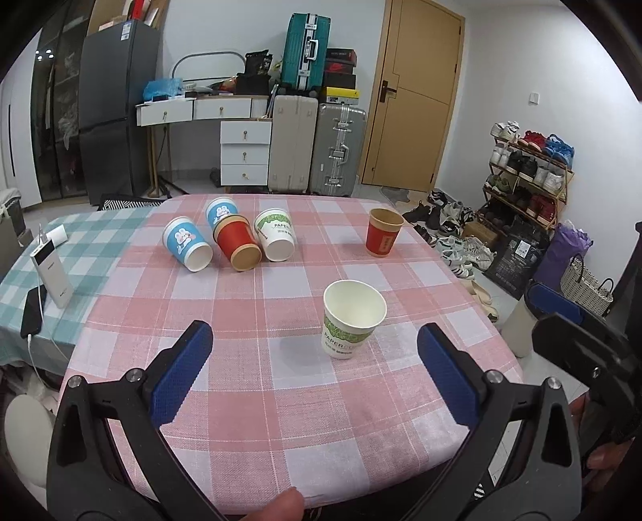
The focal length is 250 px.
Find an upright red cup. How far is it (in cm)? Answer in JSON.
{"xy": [383, 232], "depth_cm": 47.0}
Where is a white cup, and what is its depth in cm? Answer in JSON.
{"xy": [276, 234], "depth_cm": 42.9}
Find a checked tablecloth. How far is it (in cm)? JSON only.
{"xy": [281, 400], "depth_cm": 24.1}
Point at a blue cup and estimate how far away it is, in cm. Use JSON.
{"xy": [187, 243], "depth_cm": 37.1}
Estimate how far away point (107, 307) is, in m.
0.29
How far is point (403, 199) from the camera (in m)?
2.29
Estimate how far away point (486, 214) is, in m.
1.65
